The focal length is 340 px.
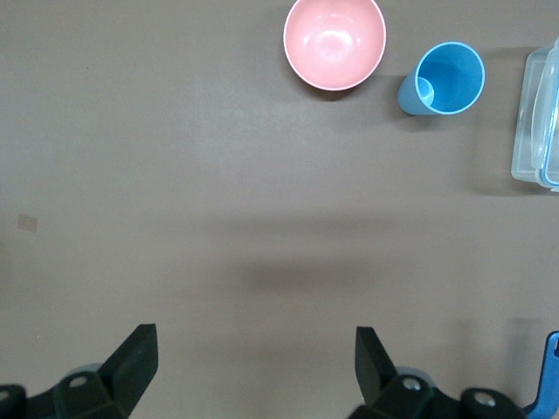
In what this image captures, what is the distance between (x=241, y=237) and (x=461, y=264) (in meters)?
0.355

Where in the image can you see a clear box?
(534, 113)

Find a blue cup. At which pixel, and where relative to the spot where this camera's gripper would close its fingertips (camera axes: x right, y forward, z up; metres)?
(441, 78), offset (0.235, 0.306, 0.245)

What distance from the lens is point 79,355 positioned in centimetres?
56.6

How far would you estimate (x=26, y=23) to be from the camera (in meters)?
0.492

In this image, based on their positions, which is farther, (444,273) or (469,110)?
(444,273)

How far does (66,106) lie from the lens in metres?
0.508

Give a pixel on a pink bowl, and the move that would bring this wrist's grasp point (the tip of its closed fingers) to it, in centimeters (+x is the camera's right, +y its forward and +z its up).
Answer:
(334, 42), offset (8.7, 31.7, 30.1)

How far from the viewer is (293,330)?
1.827 ft

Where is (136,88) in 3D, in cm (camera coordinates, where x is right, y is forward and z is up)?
(-21.8, 50.4, 18.4)

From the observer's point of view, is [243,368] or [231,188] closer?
[231,188]

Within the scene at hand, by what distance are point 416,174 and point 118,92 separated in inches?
18.49

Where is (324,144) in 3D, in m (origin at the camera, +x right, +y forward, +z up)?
(0.065, 0.514, 0.101)

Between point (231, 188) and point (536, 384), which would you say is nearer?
point (231, 188)

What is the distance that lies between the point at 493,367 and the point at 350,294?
0.911 feet

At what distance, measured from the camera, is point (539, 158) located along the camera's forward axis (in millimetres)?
463

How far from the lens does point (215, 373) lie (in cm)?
56.9

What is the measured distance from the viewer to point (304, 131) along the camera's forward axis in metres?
0.512

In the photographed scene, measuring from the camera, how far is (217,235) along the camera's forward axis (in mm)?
535

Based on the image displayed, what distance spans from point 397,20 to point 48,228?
0.625 metres
